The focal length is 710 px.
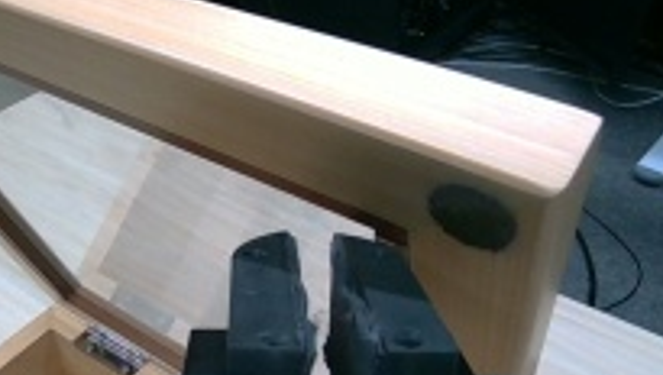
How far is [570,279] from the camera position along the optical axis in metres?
1.352

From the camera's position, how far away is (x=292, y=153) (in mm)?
102

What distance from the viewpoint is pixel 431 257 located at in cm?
10.3

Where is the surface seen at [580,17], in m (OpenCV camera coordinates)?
(0.662, -0.452, 2.020)

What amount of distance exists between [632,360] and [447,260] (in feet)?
1.230

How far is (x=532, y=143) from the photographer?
85mm

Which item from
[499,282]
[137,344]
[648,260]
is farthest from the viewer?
[648,260]

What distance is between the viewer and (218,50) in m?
0.097

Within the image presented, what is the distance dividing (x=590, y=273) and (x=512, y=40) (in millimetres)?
975

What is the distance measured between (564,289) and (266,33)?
4.337 feet

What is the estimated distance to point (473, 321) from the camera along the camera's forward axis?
0.385 feet

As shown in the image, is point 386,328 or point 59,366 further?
point 59,366

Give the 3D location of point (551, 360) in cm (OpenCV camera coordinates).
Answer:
(12.9, 10.3, 42.5)

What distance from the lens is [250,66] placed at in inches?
3.74

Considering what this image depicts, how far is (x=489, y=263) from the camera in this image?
0.315 ft

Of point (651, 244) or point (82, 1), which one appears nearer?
point (82, 1)

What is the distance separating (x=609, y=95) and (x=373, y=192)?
1.950 meters

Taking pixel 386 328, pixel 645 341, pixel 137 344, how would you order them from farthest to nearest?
1. pixel 645 341
2. pixel 137 344
3. pixel 386 328

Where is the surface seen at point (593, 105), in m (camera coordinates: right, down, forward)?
(0.649, -0.202, 1.868)

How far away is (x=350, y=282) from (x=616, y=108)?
190.5 cm

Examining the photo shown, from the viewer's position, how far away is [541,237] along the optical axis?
3.44 inches

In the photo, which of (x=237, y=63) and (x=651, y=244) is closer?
(x=237, y=63)
